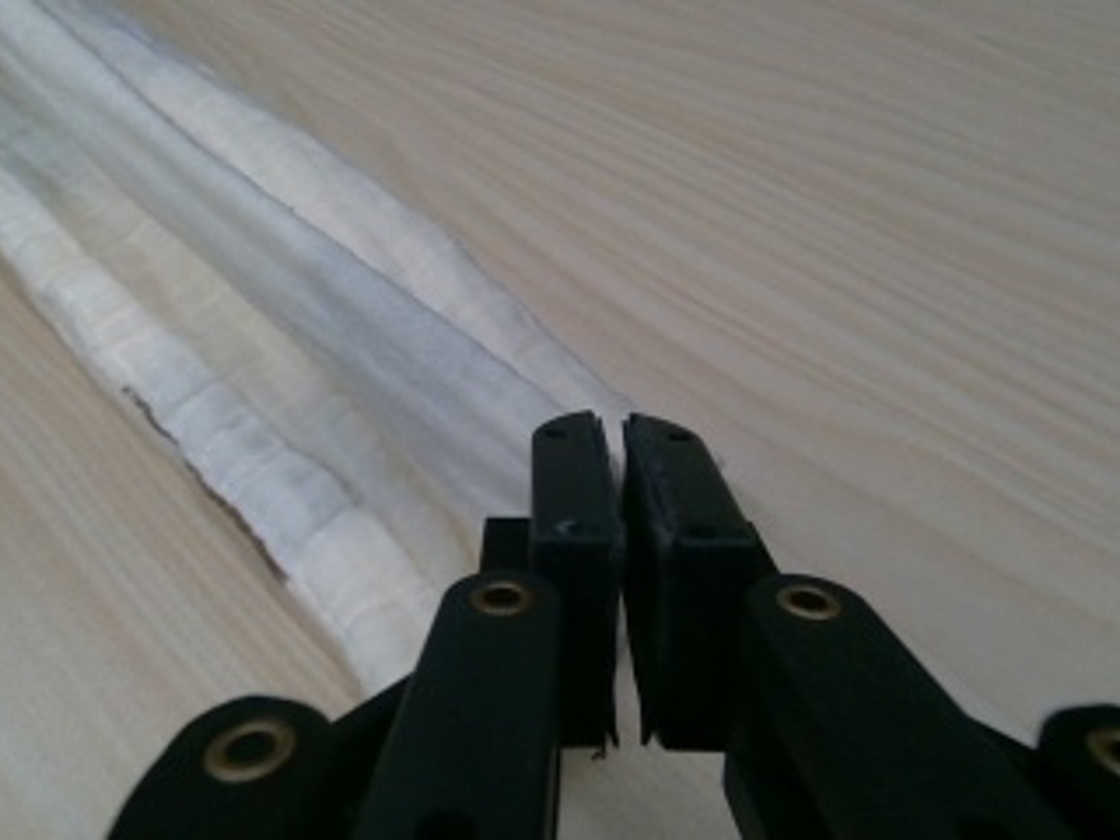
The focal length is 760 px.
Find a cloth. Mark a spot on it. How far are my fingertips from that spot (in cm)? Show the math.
Where the fingertips would meet: at (594, 464), depth ≈ 11.2 cm
Cloth: at (271, 306), depth ≈ 17.7 cm
Forward = object depth − fingertip depth = 17.7 − 11.2 = 6.5 cm
Right of the fingertips ≈ -7.0 cm
Down from the fingertips ≈ -3.3 cm
Total distance = √(forward² + right² + down²) = √(6.5² + (-7.0)² + (-3.3)²) = 10.1 cm
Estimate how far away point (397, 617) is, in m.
0.126
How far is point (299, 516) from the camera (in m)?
0.145
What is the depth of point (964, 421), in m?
0.165
